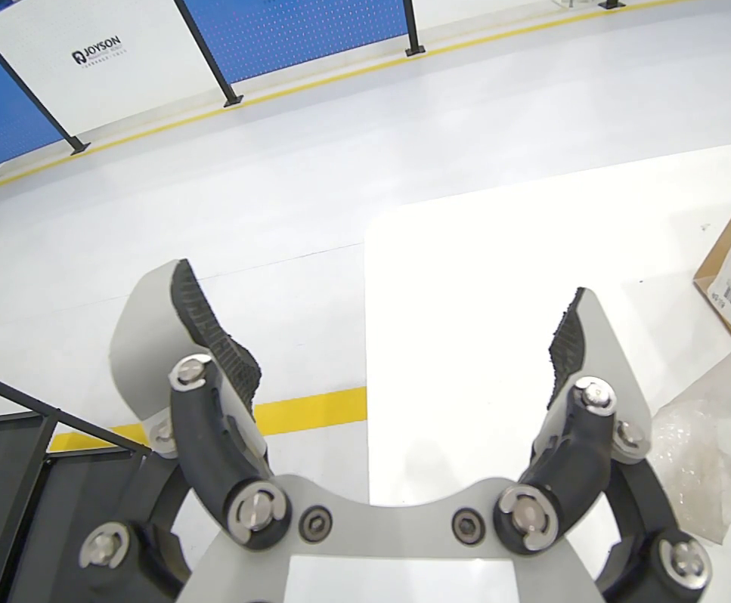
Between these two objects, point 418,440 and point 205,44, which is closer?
point 418,440

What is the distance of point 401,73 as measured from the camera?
2216 millimetres

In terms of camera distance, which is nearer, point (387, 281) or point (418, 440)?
point (418, 440)

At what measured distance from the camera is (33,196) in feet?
8.303

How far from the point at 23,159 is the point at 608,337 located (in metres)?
4.406

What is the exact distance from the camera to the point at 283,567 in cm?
5.7

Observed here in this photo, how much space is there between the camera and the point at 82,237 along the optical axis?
2.013 metres

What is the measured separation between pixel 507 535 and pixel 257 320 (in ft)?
4.424

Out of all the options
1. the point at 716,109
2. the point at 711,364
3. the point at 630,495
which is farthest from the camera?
the point at 716,109

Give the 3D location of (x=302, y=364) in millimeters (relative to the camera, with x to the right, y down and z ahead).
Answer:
(-202, 201, 1189)

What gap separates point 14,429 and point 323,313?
84.4 cm

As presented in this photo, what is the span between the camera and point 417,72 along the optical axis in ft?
7.134

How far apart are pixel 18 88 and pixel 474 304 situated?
3.825 m

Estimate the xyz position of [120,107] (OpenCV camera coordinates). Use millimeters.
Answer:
(-1890, -1483, 2687)

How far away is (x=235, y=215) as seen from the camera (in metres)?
1.748

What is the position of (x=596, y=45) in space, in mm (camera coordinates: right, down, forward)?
(1375, -1519, 1899)

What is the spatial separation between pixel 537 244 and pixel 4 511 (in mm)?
1093

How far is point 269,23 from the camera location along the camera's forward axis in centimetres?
225.0

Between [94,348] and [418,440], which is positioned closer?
[418,440]

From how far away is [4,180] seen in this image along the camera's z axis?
9.461ft

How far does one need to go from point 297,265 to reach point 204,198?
0.851 m

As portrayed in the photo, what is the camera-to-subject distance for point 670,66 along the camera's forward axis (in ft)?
5.338

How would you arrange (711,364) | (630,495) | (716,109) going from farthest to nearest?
(716,109) > (711,364) > (630,495)
